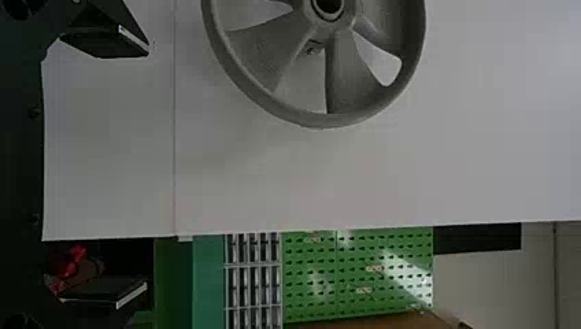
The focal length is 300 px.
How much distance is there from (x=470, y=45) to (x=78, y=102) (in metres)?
0.616

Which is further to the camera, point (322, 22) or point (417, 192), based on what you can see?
point (417, 192)

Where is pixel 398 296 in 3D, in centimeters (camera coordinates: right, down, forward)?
(51.7, 63.1, 143.2)

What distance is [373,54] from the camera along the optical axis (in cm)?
47.0

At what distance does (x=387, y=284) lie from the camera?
142.1 centimetres

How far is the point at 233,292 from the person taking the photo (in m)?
1.136

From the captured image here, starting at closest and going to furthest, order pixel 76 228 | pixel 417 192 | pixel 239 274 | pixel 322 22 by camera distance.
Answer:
pixel 322 22 < pixel 76 228 < pixel 417 192 < pixel 239 274

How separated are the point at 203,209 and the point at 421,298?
1410 millimetres

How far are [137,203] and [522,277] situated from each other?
2.059 m

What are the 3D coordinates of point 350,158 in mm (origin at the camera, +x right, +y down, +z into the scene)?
(91, -14, 466)

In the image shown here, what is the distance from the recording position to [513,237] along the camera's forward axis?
164.9 centimetres

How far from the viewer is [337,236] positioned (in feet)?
4.520

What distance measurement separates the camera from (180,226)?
0.424 metres

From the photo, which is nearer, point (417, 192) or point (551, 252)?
point (417, 192)

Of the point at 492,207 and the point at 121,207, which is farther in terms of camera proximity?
the point at 492,207

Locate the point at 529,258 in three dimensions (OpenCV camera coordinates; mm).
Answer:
(1358, 521, 1671)

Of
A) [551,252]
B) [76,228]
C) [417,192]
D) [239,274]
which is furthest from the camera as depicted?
[551,252]

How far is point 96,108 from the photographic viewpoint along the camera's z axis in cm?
40.7

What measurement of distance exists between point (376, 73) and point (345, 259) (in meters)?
1.091

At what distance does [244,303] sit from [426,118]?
3.234ft

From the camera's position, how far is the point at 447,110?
49.1 centimetres

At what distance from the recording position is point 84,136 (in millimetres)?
404

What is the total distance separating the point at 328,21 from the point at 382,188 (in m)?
0.264
